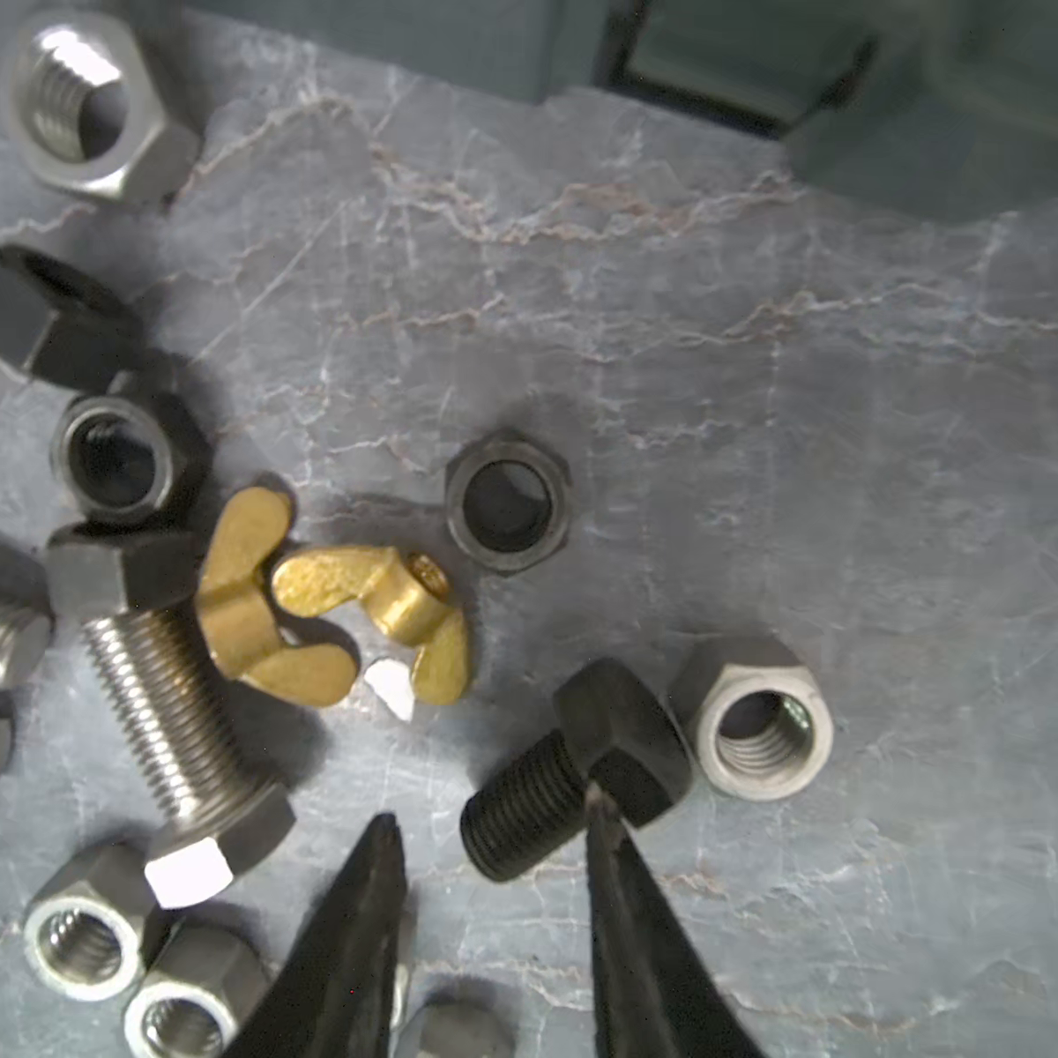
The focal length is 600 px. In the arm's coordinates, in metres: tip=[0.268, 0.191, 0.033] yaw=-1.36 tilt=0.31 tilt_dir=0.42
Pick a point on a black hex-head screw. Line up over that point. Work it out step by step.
Black hex-head screw: at (511, 828)
Spot straight below the gripper: (509, 814)
Gap right in the picture ≈ 0.001 m
Gap up in the picture ≈ -0.002 m
Picture right, in the arm's axes = (cos(yaw), sin(yaw)) = (cos(-1.36), sin(-1.36)) = (0.209, -0.978)
Picture up, in the arm's axes = (-sin(yaw), cos(yaw)) = (0.978, 0.209)
Move = gap right × picture right + gap up × picture up = 0.001 × (0.209, -0.978) + (-0.002) × (0.978, 0.209) = (-0.002, -0.001) m
Goal = tip + move = (0.268, 0.191) + (-0.002, -0.001) = (0.266, 0.190) m
Distance to move = √((-0.002)² + (-0.001)²) = 0.002 m
Lined up already (within 0.02 m)? 0.002 < 0.02, so yes
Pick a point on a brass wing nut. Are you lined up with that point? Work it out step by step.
Brass wing nut: at (400, 589)
Spot straight below the gripper: (509, 814)
Gap right in the picture ≈ -0.018 m
Gap up in the picture ≈ 0.039 m
Picture right, in the arm's axes = (cos(yaw), sin(yaw)) = (cos(-1.36), sin(-1.36)) = (0.209, -0.978)
Picture up, in the arm's axes = (-sin(yaw), cos(yaw)) = (0.978, 0.209)
Move = gap right × picture right + gap up × picture up = -0.018 × (0.209, -0.978) + 0.039 × (0.978, 0.209) = (0.034, 0.026) m
Goal = tip + move = (0.268, 0.191) + (0.034, 0.026) = (0.302, 0.217) m
Distance to move = √(0.034² + 0.026²) = 0.043 m
Lined up (within 0.02 m)? 0.043 ≥ 0.02, so no
